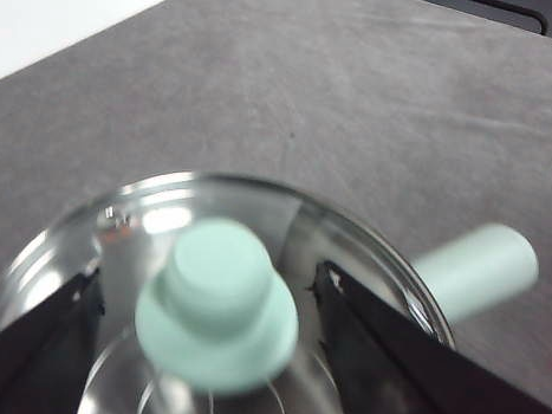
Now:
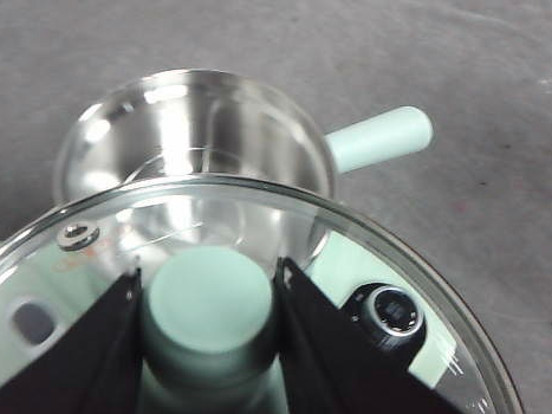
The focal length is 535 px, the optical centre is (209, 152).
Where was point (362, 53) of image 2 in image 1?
[378, 169]
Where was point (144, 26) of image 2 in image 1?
[117, 150]
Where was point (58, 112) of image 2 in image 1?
[5, 262]
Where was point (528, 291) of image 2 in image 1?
out of view
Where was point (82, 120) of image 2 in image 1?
[23, 272]
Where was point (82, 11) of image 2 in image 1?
[42, 137]
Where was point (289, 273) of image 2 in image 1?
on the gripper
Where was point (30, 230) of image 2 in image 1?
moved
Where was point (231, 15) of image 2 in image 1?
[219, 134]
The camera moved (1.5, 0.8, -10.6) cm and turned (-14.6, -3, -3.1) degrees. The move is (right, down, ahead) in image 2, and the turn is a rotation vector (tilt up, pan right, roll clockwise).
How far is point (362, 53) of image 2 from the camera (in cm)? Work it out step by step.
Match in image 1: (378, 169)
Lens distortion: small
Without the rotation = (378, 169) rotated by (14.6, 3, 3.1) degrees = (416, 40)
Parallax in x = 416 − 362 = 54 px
Pixels from centre = 416 − 209 = 207 px
Depth = (focal length × move right − pixels from centre × move ahead) / parallax = (535 × 1.5 − 207 × (-10.6)) / 54 = (802.5 − (-2194.2)) / 54 = 2996.7 / 54 = 55.5 cm
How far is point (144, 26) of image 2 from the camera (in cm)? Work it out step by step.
Match in image 1: (117, 150)
Lens distortion: small
Without the rotation = (117, 150) rotated by (14.6, 3, 3.1) degrees = (147, 7)
Parallax in y = 7 − 26 = -19 px
Pixels from centre = 7 − 152 = -145 px
Depth = (focal length × move down − pixels from centre × move ahead) / parallax = (535 × 0.8 − (-145) × (-10.6)) / (-19) = (428 − 1537) / (-19) = -1109 / (-19) = 58.4 cm
